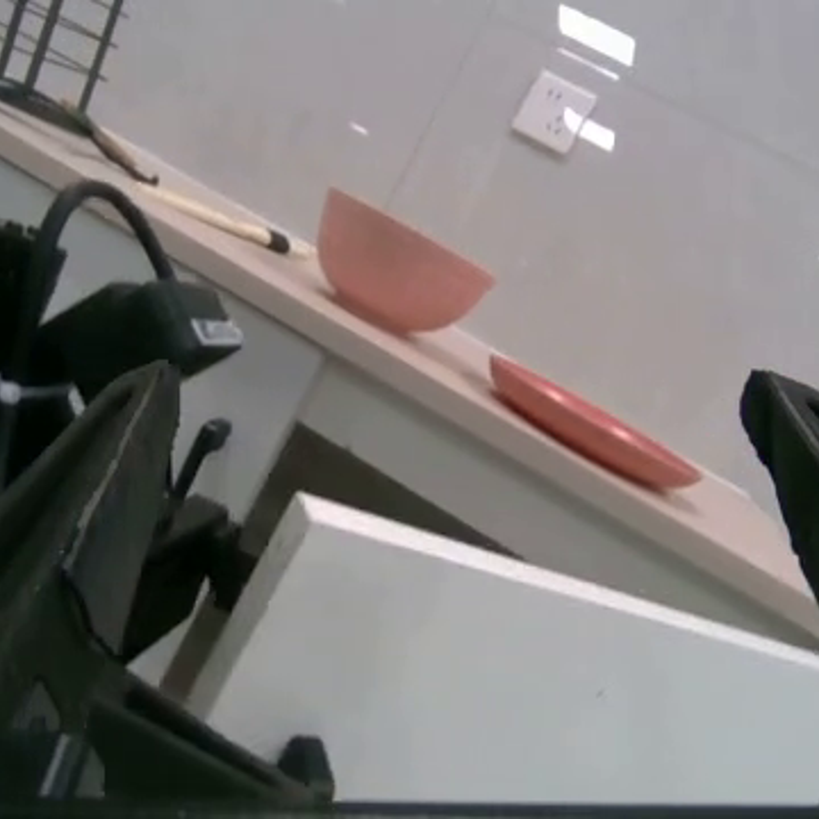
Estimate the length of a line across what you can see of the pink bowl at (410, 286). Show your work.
True size ≈ 12.2 cm
Edges: (319, 235), (462, 316)
Size in pixels = √((462 − 319)² + (316 − 235)²) = 164 px
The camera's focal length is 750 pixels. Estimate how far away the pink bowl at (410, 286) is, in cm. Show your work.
Depth = focal length × true size / size in pixels = 750 × 12.2 / 164 = 55.8 cm
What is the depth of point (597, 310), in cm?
99.6
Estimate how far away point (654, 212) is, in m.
0.971
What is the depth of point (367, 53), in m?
1.043
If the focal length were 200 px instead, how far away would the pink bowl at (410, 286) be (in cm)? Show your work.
Depth = focal length × true size / size in pixels = 200 × 12.2 / 164 = 14.9 cm
